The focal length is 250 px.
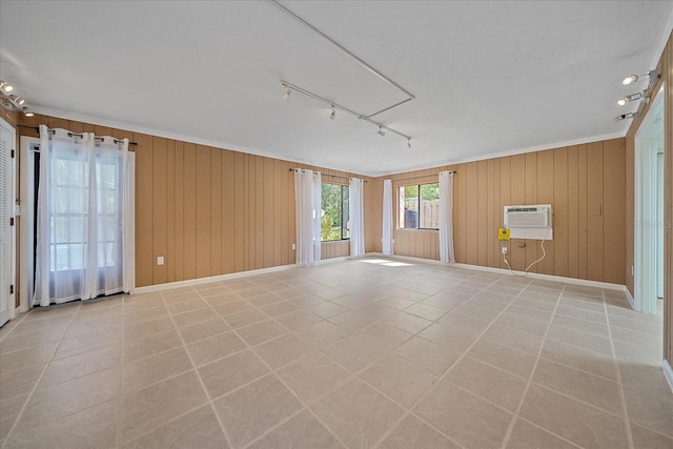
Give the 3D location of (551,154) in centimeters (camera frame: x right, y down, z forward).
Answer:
(372, -122, 435)

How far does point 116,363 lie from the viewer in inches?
74.9

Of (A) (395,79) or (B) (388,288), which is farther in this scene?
(B) (388,288)

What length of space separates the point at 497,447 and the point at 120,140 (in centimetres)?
492

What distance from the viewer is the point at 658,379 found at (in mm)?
1683

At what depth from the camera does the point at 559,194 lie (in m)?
4.30

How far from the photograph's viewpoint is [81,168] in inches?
128

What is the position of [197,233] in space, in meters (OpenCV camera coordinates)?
(-2.33, 0.16, 4.20)

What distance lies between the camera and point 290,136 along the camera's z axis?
158 inches

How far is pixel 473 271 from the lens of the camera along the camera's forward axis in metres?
5.07

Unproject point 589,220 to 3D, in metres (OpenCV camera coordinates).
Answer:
(4.05, -0.07, 4.03)

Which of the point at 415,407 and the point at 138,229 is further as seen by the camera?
the point at 138,229

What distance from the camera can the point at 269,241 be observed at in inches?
203

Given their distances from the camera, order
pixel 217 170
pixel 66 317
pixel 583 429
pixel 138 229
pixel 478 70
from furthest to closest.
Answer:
pixel 217 170 → pixel 138 229 → pixel 66 317 → pixel 478 70 → pixel 583 429

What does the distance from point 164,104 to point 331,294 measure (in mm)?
3144

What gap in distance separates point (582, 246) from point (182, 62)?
5912 mm

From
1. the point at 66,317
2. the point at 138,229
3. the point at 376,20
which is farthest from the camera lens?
the point at 138,229

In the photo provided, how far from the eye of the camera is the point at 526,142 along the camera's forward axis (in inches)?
169

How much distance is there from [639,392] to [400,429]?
157cm

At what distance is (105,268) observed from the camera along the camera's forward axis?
11.1ft

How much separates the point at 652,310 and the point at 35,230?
721 cm

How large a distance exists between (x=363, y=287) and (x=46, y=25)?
403 cm
